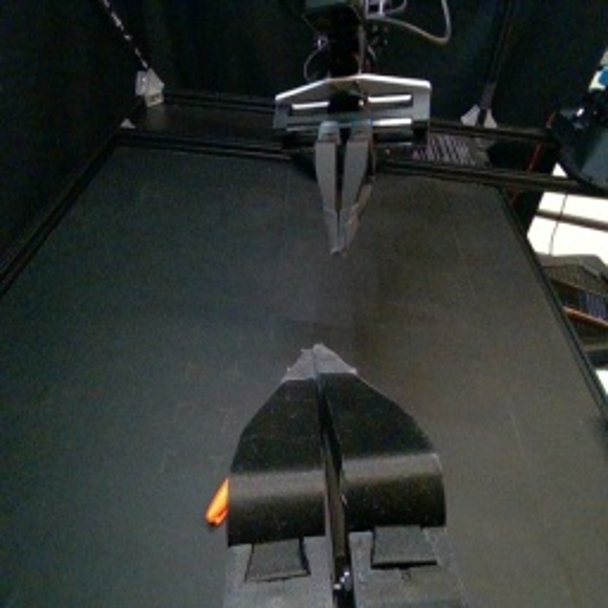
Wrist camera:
I need the depth offset of pixel [478, 286] relative to pixel [108, 442], please. -> 177 mm
Depth estimate for pixel [466, 167], please. -> 742 mm
Give me the direct distance from pixel [478, 286] to pixel [108, 442]. -> 503 mm
Is pixel [24, 131] less than 400 mm away from where the picture was taken? -> no
In this picture, how far from the camera is pixel [564, 590]? -> 316 mm
distance camera pixel [105, 495] -> 340 mm
What is the depth value of pixel [203, 300]? -> 493 mm
Can you measure pixel [24, 131] to pixel [105, 495]? -> 458 mm
